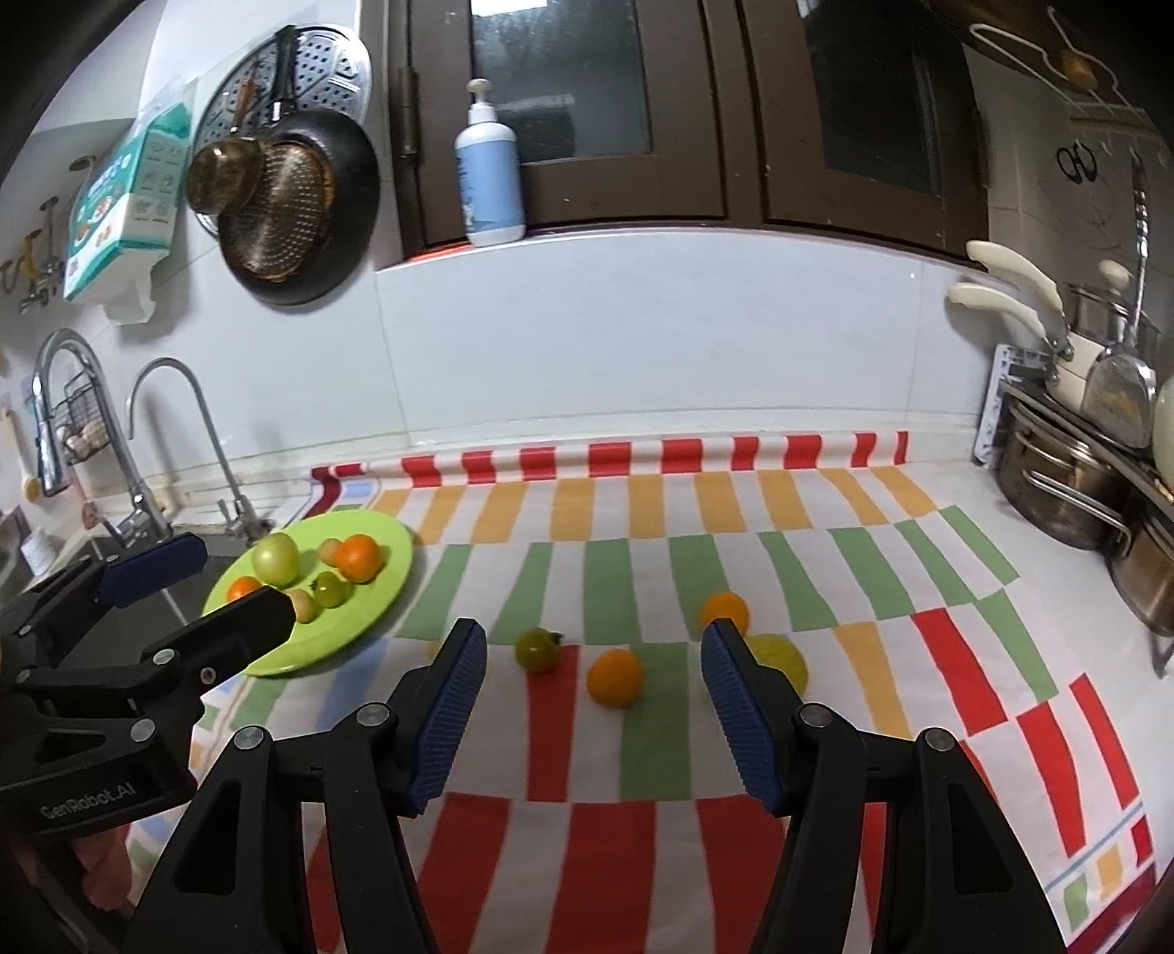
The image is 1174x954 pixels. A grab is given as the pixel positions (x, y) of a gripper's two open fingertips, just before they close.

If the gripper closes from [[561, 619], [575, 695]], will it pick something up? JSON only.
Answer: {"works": false, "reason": "slips"}

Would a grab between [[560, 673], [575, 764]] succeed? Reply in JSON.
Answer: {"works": false, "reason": "misses"}

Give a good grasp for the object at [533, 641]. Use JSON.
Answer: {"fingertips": [[510, 644], [569, 673]]}

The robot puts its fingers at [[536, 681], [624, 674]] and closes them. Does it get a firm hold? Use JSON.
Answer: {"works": false, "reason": "finger_hits_object"}

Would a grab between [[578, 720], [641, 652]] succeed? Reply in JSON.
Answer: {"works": true}

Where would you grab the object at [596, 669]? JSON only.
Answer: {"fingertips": [[571, 691], [661, 684]]}

